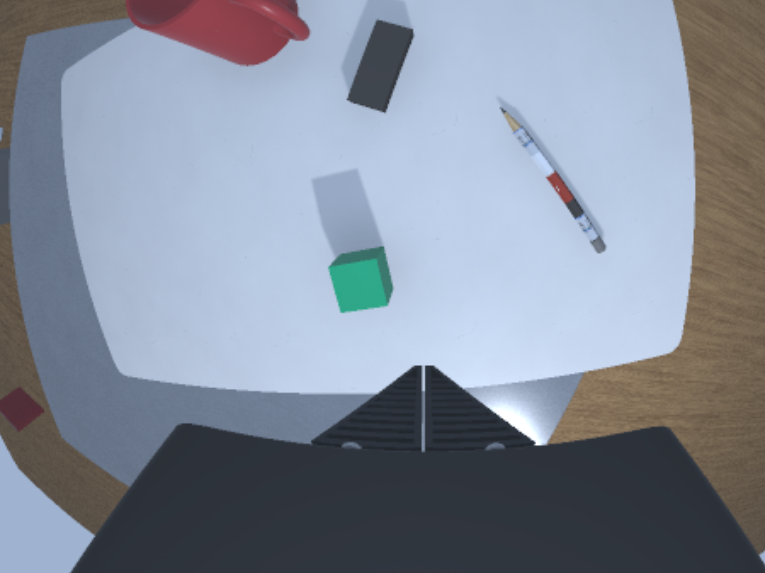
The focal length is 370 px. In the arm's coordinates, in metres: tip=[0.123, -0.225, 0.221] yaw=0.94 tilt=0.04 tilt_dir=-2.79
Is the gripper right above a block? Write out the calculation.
Block: pixel (361, 279)
Where the gripper would land: (431, 268)
Offset right in the image ~ -0.046 m
Offset up in the image ~ 0.001 m
Image right, in the arm's axes = (cos(yaw), sin(yaw)) = (cos(0.94), sin(0.94)) = (0.590, 0.808)
Image up, in the arm's axes = (-sin(yaw), cos(yaw)) = (-0.808, 0.590)
Move = offset right * image right + offset up * image up = -0.046 * (0.590, 0.808) + 0.001 * (-0.808, 0.590) = (-0.028, -0.037) m
Goal = tip + move = (0.123, -0.225) + (-0.028, -0.037) = (0.095, -0.262) m
Distance to move = sqrt((-0.028)**2 + (-0.037)**2) = 0.046 m
Lined up (within 0.02 m)? 0.046 >= 0.02, so no
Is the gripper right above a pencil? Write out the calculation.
Pencil: pixel (556, 182)
Where the gripper would land: (431, 268)
Offset right in the image ~ 0.088 m
Offset up in the image ~ 0.066 m
Image right, in the arm's axes = (cos(yaw), sin(yaw)) = (cos(0.94), sin(0.94)) = (0.590, 0.808)
Image up, in the arm's axes = (-sin(yaw), cos(yaw)) = (-0.808, 0.590)
Move = offset right * image right + offset up * image up = 0.088 * (0.590, 0.808) + 0.066 * (-0.808, 0.590) = (-0.001, 0.110) m
Goal = tip + move = (0.123, -0.225) + (-0.001, 0.110) = (0.122, -0.115) m
Distance to move = sqrt((-0.001)**2 + 0.110**2) = 0.110 m
Lined up (within 0.02 m)? 0.110 >= 0.02, so no
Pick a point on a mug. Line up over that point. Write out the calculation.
Mug: pixel (215, 9)
Where the gripper would land: (431, 268)
Offset right in the image ~ -0.113 m
Offset up in the image ~ 0.168 m
Image right, in the arm's axes = (cos(yaw), sin(yaw)) = (cos(0.94), sin(0.94)) = (0.590, 0.808)
Image up, in the arm's axes = (-sin(yaw), cos(yaw)) = (-0.808, 0.590)
Move = offset right * image right + offset up * image up = -0.113 * (0.590, 0.808) + 0.168 * (-0.808, 0.590) = (-0.202, 0.008) m
Goal = tip + move = (0.123, -0.225) + (-0.202, 0.008) = (-0.079, -0.217) m
Distance to move = sqrt((-0.202)**2 + 0.008**2) = 0.202 m
Lined up before the move (within 0.02 m)? 0.202 >= 0.02, so no
